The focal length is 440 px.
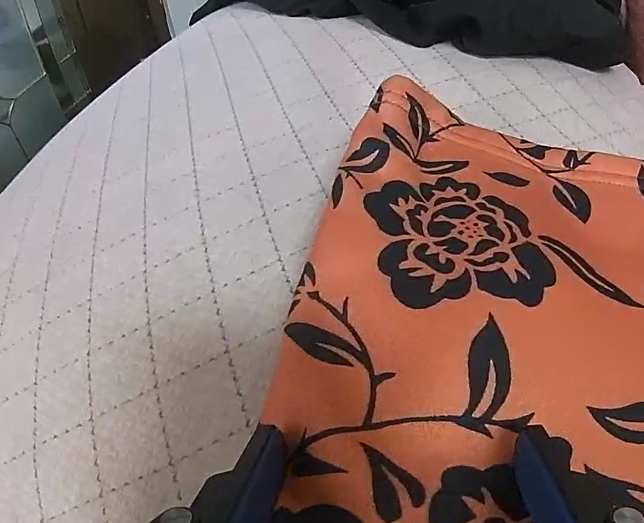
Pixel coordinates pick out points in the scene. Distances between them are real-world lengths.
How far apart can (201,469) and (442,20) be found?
39.7cm

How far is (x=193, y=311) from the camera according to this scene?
193mm

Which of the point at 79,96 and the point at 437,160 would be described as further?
the point at 79,96

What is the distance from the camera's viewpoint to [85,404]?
164 millimetres

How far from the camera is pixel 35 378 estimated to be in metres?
0.177

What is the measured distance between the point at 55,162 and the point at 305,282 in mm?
305

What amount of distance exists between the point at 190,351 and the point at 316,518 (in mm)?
100

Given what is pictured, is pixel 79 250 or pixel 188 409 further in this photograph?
pixel 79 250

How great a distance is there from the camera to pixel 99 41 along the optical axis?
25.15 inches

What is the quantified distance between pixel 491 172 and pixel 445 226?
0.162ft

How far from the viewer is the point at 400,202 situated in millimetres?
173

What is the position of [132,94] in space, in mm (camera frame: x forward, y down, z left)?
(380, -166, 190)

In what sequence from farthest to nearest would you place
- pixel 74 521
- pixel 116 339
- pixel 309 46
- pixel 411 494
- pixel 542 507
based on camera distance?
pixel 309 46, pixel 116 339, pixel 74 521, pixel 411 494, pixel 542 507

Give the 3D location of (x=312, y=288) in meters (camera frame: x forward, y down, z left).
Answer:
(0.147, 0.009, 0.003)

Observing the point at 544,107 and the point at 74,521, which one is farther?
the point at 544,107

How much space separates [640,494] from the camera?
90 millimetres

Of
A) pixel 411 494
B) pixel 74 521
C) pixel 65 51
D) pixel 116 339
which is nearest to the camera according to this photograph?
pixel 411 494

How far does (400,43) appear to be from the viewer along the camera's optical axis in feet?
1.181

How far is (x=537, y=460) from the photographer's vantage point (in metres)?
0.085

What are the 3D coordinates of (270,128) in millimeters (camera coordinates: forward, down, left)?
(288, -90, 37)

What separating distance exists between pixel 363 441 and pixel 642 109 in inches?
13.52

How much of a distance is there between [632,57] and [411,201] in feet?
1.194

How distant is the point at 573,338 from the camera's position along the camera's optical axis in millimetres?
126
